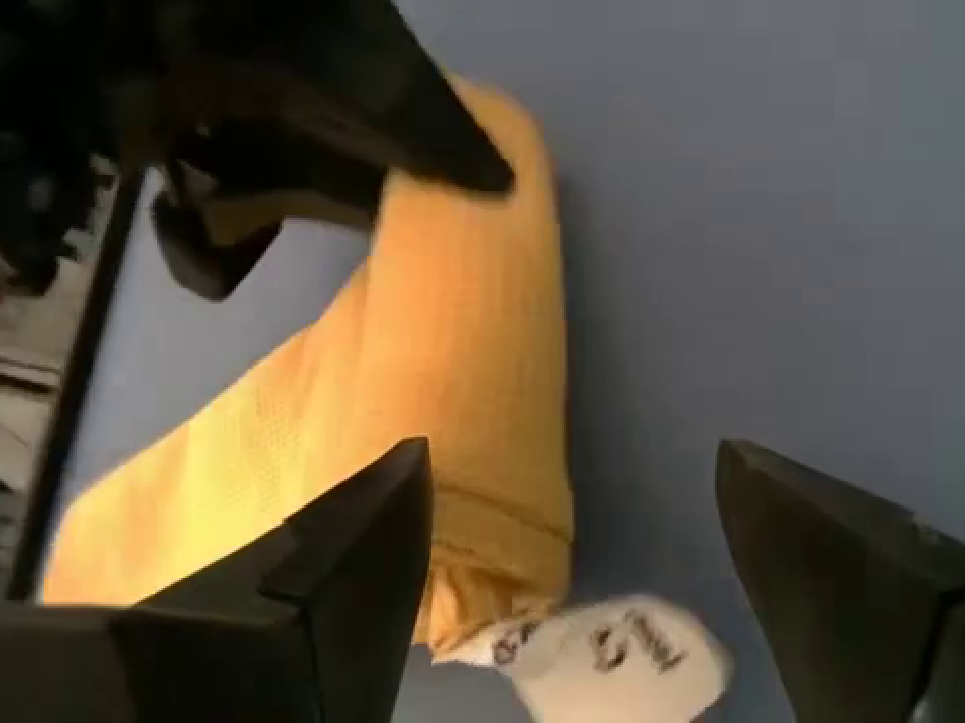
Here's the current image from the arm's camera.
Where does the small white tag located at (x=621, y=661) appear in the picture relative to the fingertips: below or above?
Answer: below
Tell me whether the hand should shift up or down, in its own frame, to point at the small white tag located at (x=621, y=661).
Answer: down
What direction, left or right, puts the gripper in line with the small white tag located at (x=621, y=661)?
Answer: right
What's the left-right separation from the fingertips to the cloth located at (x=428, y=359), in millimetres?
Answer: 30 to the left
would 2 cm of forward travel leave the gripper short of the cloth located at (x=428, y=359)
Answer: yep
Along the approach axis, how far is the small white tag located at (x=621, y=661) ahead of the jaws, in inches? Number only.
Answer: 0.6
